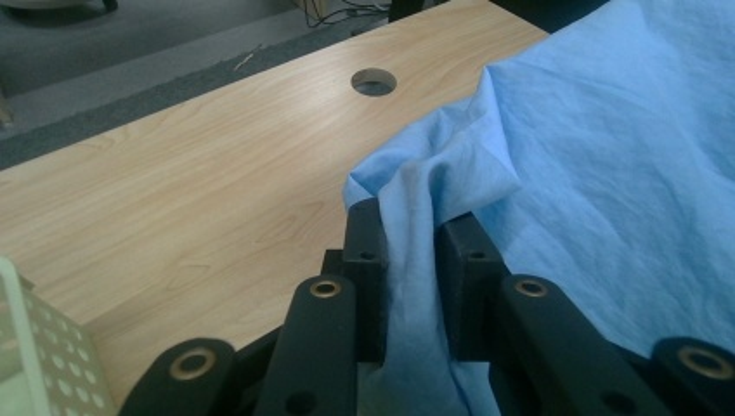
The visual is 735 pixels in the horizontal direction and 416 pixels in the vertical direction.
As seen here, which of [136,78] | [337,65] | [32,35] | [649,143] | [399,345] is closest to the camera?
[399,345]

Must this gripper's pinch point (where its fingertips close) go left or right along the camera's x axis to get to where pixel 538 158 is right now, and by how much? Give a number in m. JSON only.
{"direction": "right", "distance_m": 0.053}

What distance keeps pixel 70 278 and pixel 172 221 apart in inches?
2.99

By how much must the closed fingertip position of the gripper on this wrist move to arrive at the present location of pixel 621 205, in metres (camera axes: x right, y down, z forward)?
(0.073, -0.008, 0.008)

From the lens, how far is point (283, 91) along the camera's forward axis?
392mm

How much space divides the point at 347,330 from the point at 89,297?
274 mm

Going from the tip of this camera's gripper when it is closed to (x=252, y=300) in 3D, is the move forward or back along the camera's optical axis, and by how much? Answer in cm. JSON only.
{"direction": "forward", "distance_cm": 14.6}

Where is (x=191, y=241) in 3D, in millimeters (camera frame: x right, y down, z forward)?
(-134, 26, 285)

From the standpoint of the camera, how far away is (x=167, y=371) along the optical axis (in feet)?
0.184

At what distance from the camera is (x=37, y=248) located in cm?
27.6

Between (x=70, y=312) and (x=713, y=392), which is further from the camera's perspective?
(x=70, y=312)

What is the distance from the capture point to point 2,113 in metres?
1.145

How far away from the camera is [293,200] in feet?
1.020

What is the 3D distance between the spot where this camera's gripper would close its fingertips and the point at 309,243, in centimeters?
18.4

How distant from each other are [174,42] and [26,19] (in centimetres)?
61.6

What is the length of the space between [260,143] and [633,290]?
1.012ft

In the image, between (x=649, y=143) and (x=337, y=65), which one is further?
(x=337, y=65)

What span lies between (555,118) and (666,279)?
0.224 ft

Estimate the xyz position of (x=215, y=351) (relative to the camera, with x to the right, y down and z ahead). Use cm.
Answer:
(-2.5, 2.3, 6.0)

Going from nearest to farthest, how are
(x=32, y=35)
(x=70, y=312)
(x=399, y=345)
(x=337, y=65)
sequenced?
1. (x=399, y=345)
2. (x=70, y=312)
3. (x=337, y=65)
4. (x=32, y=35)

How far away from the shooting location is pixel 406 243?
0.293 ft

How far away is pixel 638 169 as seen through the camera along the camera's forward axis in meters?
0.125

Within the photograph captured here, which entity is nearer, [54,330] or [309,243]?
[54,330]

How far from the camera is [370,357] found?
3.11 inches

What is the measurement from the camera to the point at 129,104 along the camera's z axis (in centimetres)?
123.1

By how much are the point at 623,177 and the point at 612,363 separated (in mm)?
96

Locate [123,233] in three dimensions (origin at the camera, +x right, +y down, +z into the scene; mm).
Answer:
(-187, 19, 286)
